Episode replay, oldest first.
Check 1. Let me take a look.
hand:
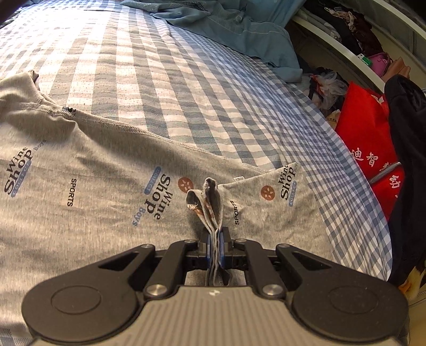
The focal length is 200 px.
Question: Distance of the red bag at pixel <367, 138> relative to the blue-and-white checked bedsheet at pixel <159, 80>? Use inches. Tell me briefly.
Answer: roughly 25.3 inches

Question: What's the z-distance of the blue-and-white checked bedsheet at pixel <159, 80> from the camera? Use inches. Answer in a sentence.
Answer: The depth is 10.8 inches.

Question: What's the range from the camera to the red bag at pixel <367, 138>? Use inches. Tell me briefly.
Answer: About 19.9 inches from the camera.

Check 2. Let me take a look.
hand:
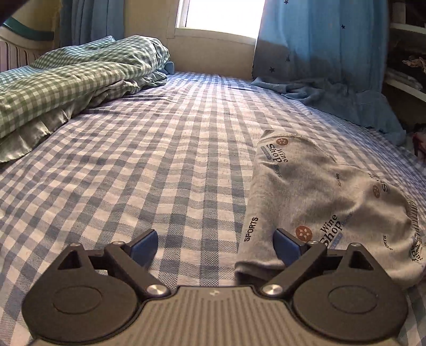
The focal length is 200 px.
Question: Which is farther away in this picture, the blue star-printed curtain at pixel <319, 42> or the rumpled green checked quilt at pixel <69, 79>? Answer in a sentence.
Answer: I'd go with the blue star-printed curtain.

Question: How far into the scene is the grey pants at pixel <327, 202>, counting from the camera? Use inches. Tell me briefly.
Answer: Looks like 7.3 inches.

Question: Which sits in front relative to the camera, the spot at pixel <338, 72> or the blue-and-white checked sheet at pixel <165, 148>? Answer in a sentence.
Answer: The closer one is the blue-and-white checked sheet at pixel <165, 148>.

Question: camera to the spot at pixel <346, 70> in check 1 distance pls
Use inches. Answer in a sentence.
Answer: That's 37.5 inches.

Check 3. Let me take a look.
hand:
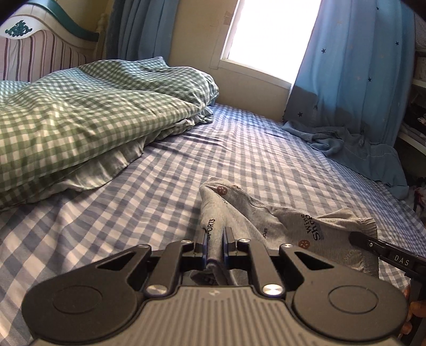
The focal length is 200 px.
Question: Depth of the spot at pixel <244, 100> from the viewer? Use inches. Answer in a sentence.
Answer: The depth is 46.0 inches.

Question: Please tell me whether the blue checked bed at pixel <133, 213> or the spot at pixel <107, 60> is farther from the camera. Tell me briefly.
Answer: The spot at pixel <107, 60>, by depth.

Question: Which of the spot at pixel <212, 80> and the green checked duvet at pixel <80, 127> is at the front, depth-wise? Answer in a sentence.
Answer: The green checked duvet at pixel <80, 127> is nearer.

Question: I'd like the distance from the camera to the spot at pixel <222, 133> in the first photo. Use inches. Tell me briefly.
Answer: Roughly 11.0 inches from the viewpoint.

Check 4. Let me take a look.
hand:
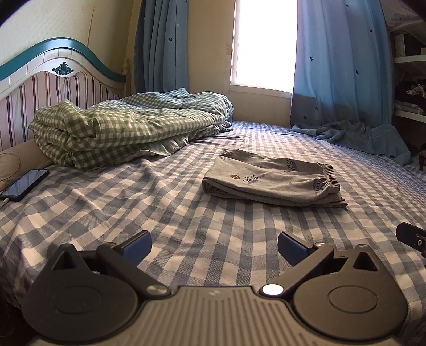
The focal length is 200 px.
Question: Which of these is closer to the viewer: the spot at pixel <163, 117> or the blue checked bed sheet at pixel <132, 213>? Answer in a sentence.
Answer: The blue checked bed sheet at pixel <132, 213> is closer to the camera.

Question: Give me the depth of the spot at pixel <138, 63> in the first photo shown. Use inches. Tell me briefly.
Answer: Somewhere near 10.8 inches.

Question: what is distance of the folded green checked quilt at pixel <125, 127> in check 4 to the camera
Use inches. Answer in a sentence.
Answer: The camera is 16.8 inches from the folded green checked quilt at pixel <125, 127> in check 4.

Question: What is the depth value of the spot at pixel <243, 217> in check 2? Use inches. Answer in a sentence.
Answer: That's 7.4 inches.

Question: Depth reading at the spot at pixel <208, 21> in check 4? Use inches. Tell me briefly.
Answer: 45.7 inches, roughly.

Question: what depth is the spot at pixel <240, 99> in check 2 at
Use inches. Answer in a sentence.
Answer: It's 23.2 inches away.

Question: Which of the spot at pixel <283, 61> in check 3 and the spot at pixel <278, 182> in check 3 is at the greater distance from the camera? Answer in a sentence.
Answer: The spot at pixel <283, 61> in check 3 lies farther out.

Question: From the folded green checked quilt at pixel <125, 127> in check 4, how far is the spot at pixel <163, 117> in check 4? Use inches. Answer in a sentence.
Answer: That's roughly 7.4 inches.

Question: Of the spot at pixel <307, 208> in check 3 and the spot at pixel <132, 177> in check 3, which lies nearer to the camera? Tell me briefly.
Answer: Going with the spot at pixel <132, 177> in check 3.

